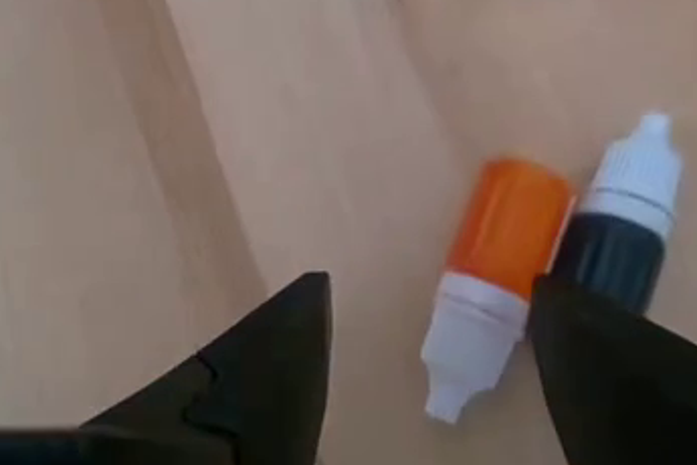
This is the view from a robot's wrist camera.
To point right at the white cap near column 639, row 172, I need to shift 4.1 centimeters to the right and 1.6 centimeters up.
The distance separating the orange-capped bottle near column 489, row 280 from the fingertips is 1.7 centimeters.
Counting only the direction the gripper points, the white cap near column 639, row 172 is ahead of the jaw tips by 2.4 centimeters.
